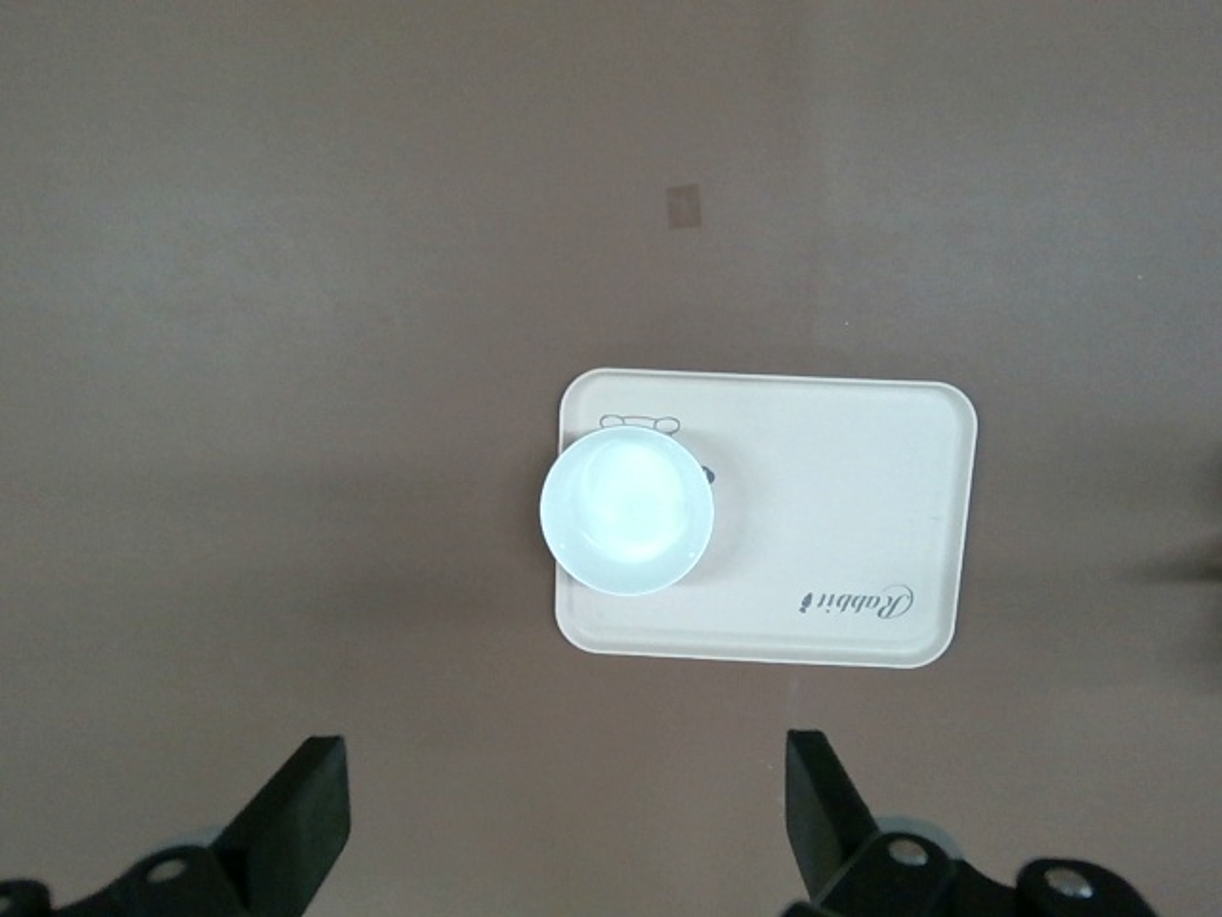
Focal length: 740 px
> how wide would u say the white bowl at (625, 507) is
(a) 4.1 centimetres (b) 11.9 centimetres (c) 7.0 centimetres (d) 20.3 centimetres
(b) 11.9 centimetres
